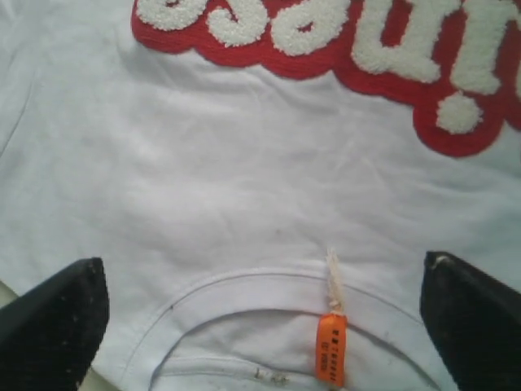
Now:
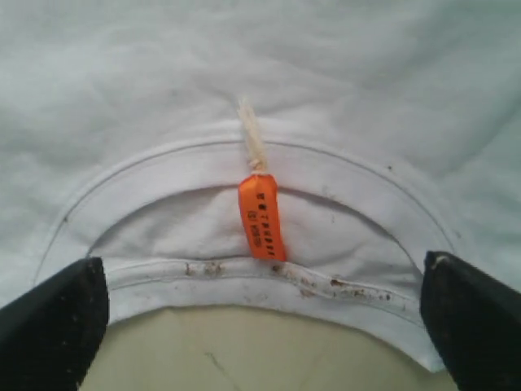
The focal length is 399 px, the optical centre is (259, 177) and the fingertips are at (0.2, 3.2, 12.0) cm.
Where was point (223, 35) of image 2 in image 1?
[323, 199]
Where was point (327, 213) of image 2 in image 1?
[385, 355]
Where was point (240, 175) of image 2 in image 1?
[318, 306]
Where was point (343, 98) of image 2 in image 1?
[411, 264]
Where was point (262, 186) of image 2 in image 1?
[338, 324]
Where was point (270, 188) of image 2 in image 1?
[344, 326]
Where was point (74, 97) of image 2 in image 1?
[203, 218]
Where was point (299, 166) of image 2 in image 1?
[368, 311]
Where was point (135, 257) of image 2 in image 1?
[216, 351]
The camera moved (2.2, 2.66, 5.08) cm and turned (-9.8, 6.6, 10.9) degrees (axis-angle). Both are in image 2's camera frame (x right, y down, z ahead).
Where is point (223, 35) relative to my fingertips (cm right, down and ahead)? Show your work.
Same point in image 1: (323, 199)
Lens distortion: small
With the camera's turn undone = (323, 199) rotated by (9.8, -6.6, -10.9) degrees = (273, 123)
Shift in y = 123 - 35 = 88 px
Pixels from centre = 123 - 177 = -54 px
Depth = (focal length * move down - pixels from centre * move ahead) / shift = (399 * 2.66 - (-54) * 5.08) / 88 = (1061.34 - (-274.32)) / 88 = 1335.66 / 88 = 15.2 cm
Right of the camera = (x - centre x) * depth / focal length = (223 - 259) * 15.2 / 399 = -1.4 cm
Down from the camera = (y - centre y) * depth / focal length = (35 - 177) * 15.2 / 399 = -5.4 cm
From the fingertips = (right, down, depth) - fingertips = (-1.4, -5.4, 15.2) - (0.2, 3.2, 12.0) = (-1.6, -8.6, 3.2) cm
Is that point where the fingertips would close? no
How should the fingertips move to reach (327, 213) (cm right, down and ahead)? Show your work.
Same point in image 1: (385, 355)
Lens distortion: small
With the camera's turn undone = (385, 355) rotated by (9.8, -6.6, -10.9) degrees = (353, 254)
Shift in y = 254 - 213 = 41 px
Pixels from centre = 254 - 177 = 77 px
Depth = (focal length * move down - pixels from centre * move ahead) / shift = (399 * 2.66 - 77 * 5.08) / 41 = (1061.34 - 391.16) / 41 = 670.18 / 41 = 16.3 cm
Right of the camera = (x - centre x) * depth / focal length = (327 - 259) * 16.3 / 399 = 2.8 cm
Down from the camera = (y - centre y) * depth / focal length = (213 - 177) * 16.3 / 399 = 1.5 cm
From the fingertips = (right, down, depth) - fingertips = (2.8, 1.5, 16.3) - (0.2, 3.2, 12.0) = (2.6, -1.7, 4.3) cm
Is that point where the fingertips would close? no
